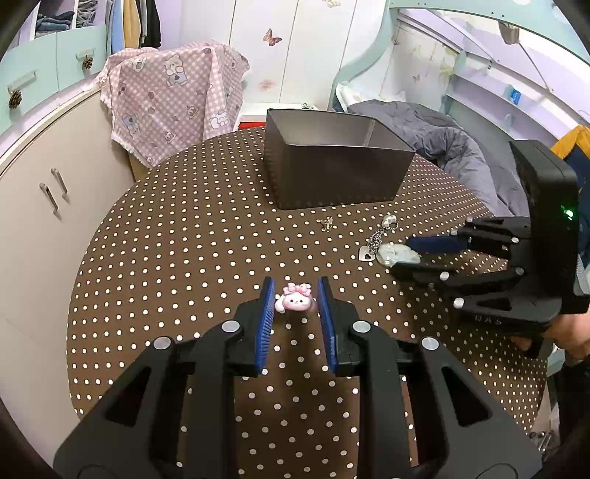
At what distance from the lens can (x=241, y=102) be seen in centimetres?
116.3

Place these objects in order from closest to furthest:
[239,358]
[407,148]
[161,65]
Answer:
1. [239,358]
2. [407,148]
3. [161,65]

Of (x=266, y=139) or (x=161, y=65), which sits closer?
(x=266, y=139)

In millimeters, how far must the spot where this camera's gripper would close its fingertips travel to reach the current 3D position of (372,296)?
67

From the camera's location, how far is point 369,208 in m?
0.233

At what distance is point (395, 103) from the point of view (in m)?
1.298

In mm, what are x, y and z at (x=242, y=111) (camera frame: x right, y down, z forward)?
(-329, -713, 1242)

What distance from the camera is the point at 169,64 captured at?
57.1cm

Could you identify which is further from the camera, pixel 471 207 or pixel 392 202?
pixel 471 207

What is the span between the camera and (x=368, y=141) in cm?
27.6

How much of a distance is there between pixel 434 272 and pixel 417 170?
0.231 metres

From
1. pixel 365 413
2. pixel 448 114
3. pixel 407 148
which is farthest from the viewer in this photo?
pixel 448 114

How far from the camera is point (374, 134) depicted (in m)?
0.262

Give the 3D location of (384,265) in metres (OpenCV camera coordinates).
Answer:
(0.075, 0.031, 0.182)

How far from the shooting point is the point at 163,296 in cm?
13.4

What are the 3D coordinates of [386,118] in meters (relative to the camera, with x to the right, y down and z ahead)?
(0.542, -0.662, 1.181)

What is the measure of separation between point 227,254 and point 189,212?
0.062 m

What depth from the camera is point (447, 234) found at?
22.4 centimetres

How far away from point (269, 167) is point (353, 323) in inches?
7.50

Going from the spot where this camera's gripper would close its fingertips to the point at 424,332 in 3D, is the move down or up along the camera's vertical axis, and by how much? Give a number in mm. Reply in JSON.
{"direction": "down", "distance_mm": 45}

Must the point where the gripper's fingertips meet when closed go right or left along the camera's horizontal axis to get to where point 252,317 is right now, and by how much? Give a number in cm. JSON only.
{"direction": "left", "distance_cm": 1.7}

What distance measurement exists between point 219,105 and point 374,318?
2.726 feet

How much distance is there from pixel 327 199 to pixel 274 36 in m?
1.497

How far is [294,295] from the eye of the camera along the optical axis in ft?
0.424

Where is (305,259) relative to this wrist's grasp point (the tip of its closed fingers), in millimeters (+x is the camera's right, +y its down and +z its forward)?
(8, -10, 46)

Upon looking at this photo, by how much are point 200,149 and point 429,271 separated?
0.293 metres

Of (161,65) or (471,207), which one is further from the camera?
(161,65)
